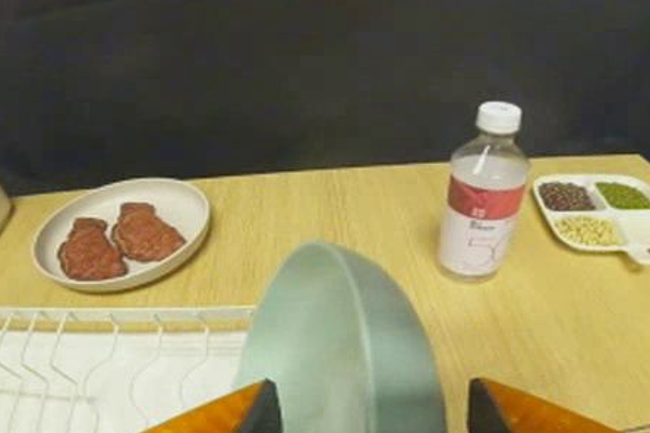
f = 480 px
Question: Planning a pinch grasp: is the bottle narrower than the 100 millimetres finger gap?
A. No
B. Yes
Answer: B

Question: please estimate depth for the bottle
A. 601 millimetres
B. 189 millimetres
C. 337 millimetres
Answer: C

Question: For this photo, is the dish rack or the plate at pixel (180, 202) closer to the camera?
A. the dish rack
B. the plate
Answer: A

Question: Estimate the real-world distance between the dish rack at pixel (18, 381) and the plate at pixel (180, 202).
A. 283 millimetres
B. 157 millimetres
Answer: A

